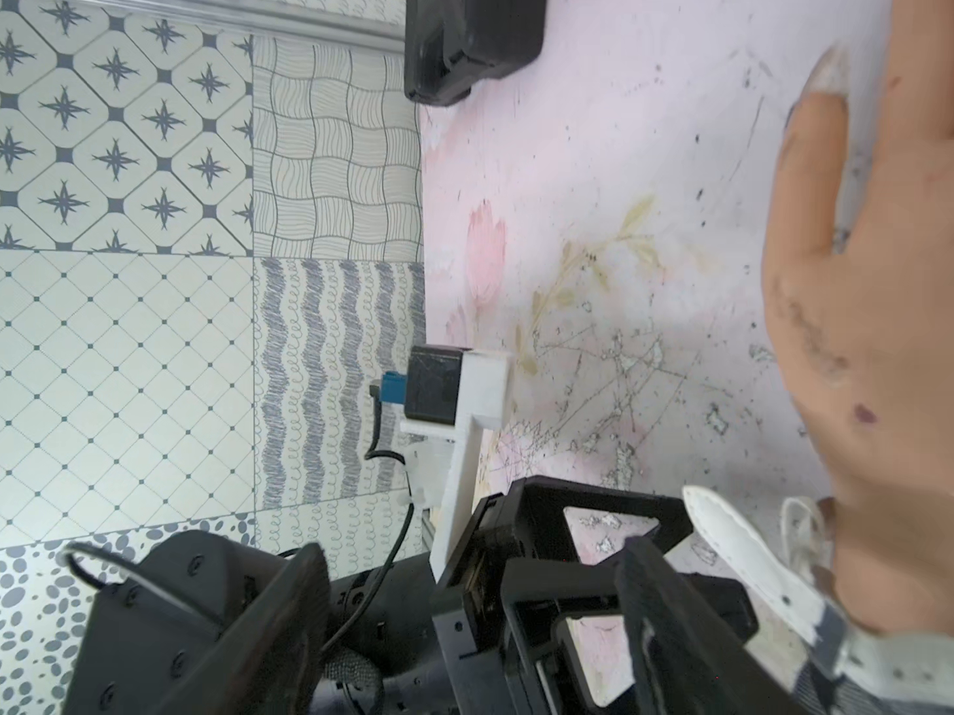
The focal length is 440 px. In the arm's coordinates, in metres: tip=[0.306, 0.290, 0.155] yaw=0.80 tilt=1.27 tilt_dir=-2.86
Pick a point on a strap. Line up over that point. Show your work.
Strap: pixel (908, 667)
Spot straight below the gripper: (810, 502)
Gap right in the image ≈ 0.031 m
Gap up in the image ≈ -0.020 m
Image right, in the arm's axes = (cos(yaw), sin(yaw)) = (cos(0.80), sin(0.80)) = (0.697, 0.717)
Image up, in the arm's axes = (-sin(yaw), cos(yaw)) = (-0.717, 0.697)
Move = gap right × image right + gap up × image up = 0.031 × (0.697, 0.717) + (-0.020) × (-0.717, 0.697) = (0.036, 0.008) m
New position = tip + move = (0.306, 0.290) + (0.036, 0.008) = (0.342, 0.298) m
Length of the move = √(0.036² + 0.008²) = 0.037 m
Already lined up (within 0.02 m)? 0.037 ≥ 0.02, so no
